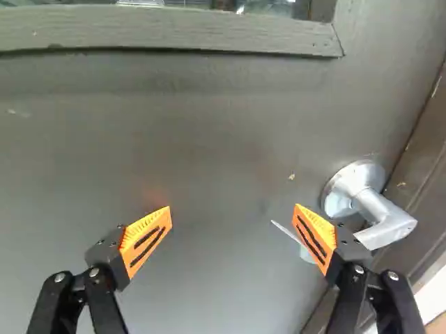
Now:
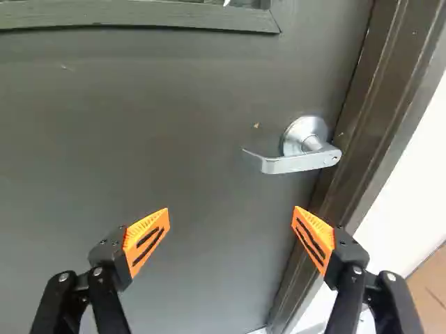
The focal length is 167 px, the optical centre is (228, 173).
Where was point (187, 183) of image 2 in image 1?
[195, 249]
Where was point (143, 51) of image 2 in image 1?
[135, 86]
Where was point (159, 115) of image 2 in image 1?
[160, 171]
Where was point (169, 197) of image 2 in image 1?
[171, 266]
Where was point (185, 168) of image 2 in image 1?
[193, 232]
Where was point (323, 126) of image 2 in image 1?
[380, 176]
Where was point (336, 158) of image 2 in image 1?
[409, 230]
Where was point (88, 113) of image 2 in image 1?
[54, 174]
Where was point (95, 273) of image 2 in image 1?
on the gripper
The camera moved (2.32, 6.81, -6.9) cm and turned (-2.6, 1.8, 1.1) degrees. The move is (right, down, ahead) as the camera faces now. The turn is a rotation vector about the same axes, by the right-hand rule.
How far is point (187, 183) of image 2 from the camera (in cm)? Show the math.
Match in image 1: (195, 249)
Lens distortion: small
With the camera's turn undone = (195, 249) rotated by (2.6, -1.8, -1.1) degrees = (192, 241)
Parallax in y = 241 − 183 = 58 px
Pixels from centre = 241 − 173 = 68 px
Depth = (focal length × move down − pixels from centre × move ahead) ÷ parallax = (167 × 6.81 − 68 × (-6.9)) ÷ 58 = (1137.27 − (-469.2)) ÷ 58 = 1606.47 ÷ 58 = 27.7 cm
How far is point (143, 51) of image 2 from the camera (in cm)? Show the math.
Match in image 1: (135, 86)
Lens distortion: small
With the camera's turn undone = (135, 86) rotated by (2.6, -1.8, -1.1) degrees = (124, 76)
Parallax in y = 76 − 51 = 25 px
Pixels from centre = 76 − 173 = -97 px
Depth = (focal length × move down − pixels from centre × move ahead) ÷ parallax = (167 × 6.81 − (-97) × (-6.9)) ÷ 25 = (1137.27 − 669.3) ÷ 25 = 467.97 ÷ 25 = 18.7 cm
